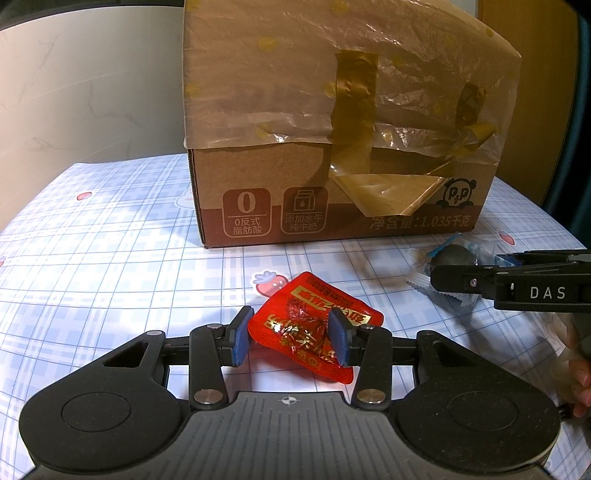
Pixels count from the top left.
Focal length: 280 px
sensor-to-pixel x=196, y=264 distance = 191 mm
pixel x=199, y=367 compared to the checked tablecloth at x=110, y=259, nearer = pixel x=199, y=367
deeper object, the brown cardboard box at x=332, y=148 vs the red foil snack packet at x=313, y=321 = the brown cardboard box
